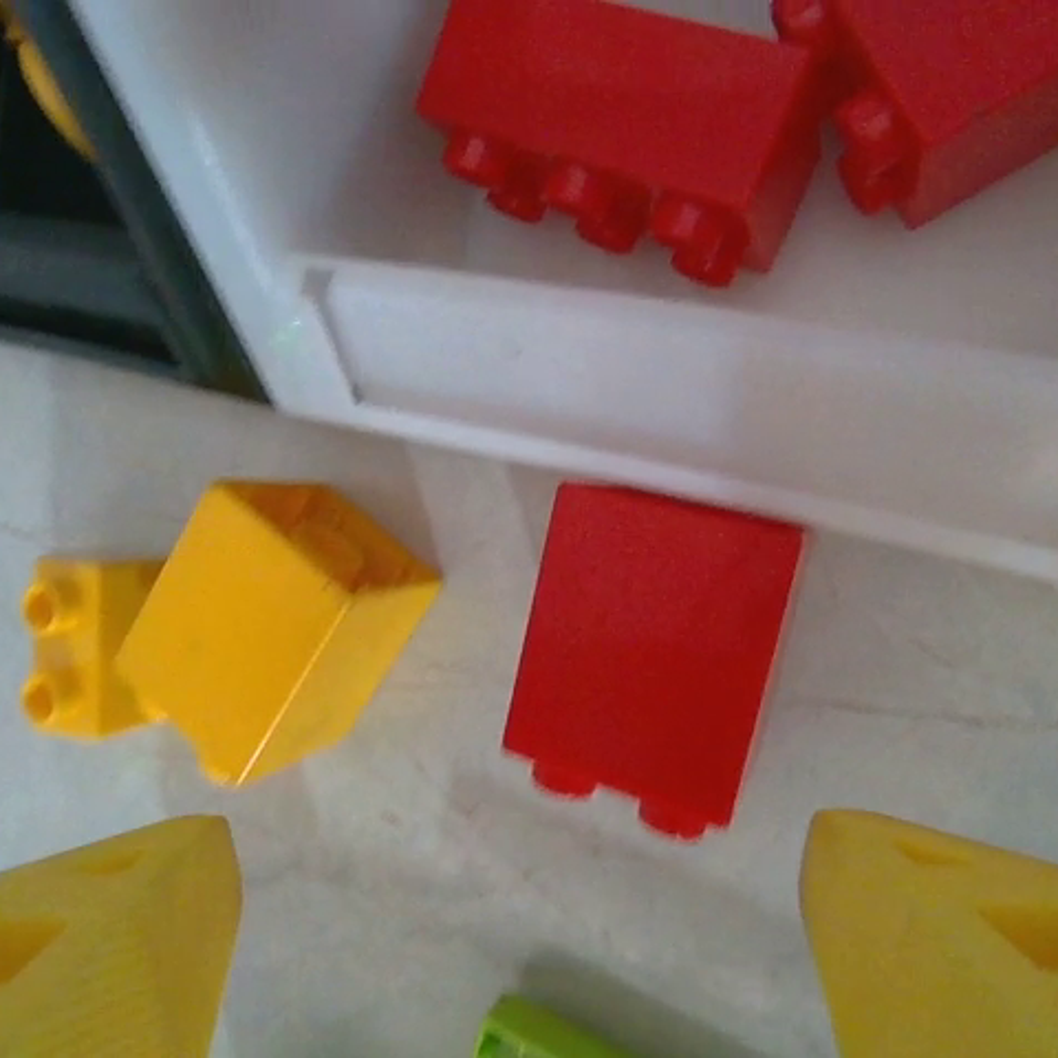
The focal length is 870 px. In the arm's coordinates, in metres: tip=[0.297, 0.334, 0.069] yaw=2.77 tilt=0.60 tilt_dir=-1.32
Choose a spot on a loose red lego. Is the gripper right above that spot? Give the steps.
Loose red lego: pixel (657, 651)
Where the gripper would land: (582, 798)
Gap right in the picture ≈ 0.010 m
Gap up in the picture ≈ 0.020 m
Picture right, in the arm's axes = (cos(yaw), sin(yaw)) = (cos(2.77), sin(2.77)) = (-0.932, 0.363)
Picture up, in the arm's axes = (-sin(yaw), cos(yaw)) = (-0.363, -0.932)
Move = gap right · picture right + gap up · picture up = 0.010 · (-0.932, 0.363) + 0.020 · (-0.363, -0.932) = (-0.017, -0.015) m
New position = tip + move = (0.297, 0.334) + (-0.017, -0.015) = (0.280, 0.319) m
Length of the move = √((-0.017)² + (-0.015)²) = 0.023 m
Lined up (within 0.02 m)? 0.023 ≥ 0.02, so no
